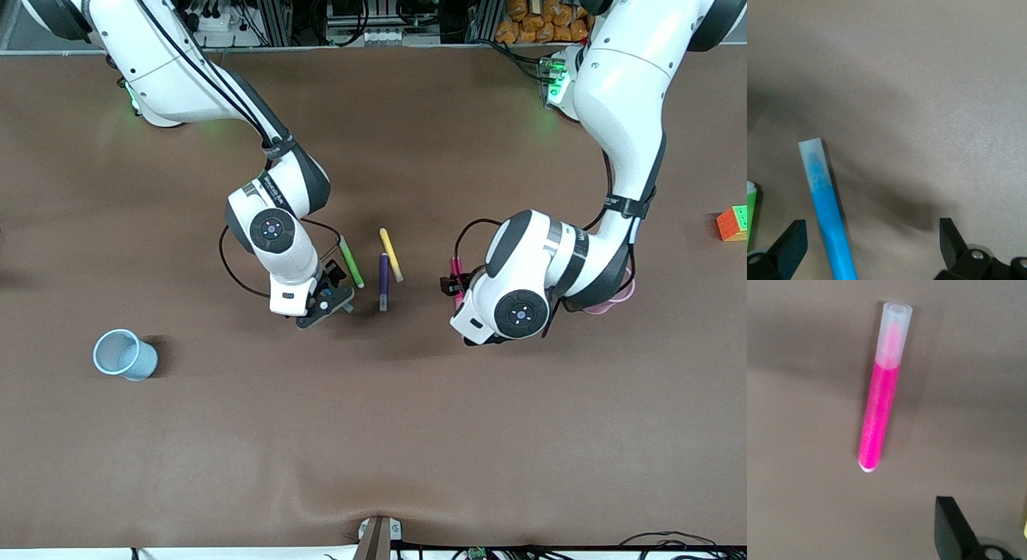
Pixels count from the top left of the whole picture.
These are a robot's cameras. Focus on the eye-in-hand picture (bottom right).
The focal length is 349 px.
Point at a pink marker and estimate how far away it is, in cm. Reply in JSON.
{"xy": [882, 405], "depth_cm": 22.3}
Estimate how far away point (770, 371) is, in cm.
22.5
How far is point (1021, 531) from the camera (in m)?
0.316
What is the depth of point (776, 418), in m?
0.251
